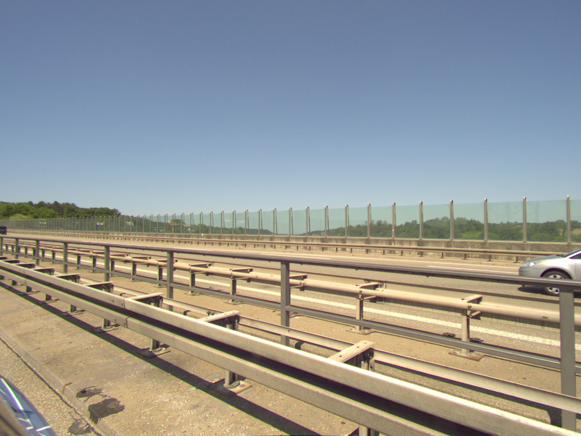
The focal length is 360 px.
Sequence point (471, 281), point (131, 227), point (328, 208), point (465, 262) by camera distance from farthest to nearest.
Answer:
point (131, 227)
point (328, 208)
point (465, 262)
point (471, 281)

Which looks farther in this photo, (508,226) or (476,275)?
(508,226)

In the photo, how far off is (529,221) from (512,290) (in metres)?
12.5

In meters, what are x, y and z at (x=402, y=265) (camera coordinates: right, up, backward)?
(5.76, -2.36, -18.38)

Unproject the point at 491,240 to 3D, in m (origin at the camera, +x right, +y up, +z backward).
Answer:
(11.83, -1.27, -20.98)

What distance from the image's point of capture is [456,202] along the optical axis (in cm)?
2266

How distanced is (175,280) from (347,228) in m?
18.8

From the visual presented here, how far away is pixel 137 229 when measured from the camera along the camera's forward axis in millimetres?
52234

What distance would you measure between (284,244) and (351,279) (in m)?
19.3

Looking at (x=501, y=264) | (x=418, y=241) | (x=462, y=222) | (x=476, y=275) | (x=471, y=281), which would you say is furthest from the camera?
(x=418, y=241)

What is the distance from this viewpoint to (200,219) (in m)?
41.3

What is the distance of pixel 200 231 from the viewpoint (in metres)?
41.3

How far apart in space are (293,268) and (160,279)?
6.50m

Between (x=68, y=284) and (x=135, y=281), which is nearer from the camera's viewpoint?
(x=68, y=284)

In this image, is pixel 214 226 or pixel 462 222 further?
pixel 214 226

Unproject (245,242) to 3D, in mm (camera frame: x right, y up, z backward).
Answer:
(-4213, -2266, -34023)

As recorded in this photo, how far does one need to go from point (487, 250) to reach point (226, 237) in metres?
25.3

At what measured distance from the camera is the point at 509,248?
2018cm

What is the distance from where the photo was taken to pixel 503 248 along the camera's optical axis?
20.4 m

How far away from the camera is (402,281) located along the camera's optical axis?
37.1 ft

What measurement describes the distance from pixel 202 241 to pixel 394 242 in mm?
21571

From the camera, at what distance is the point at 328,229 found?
2912 cm

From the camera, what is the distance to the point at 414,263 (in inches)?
771
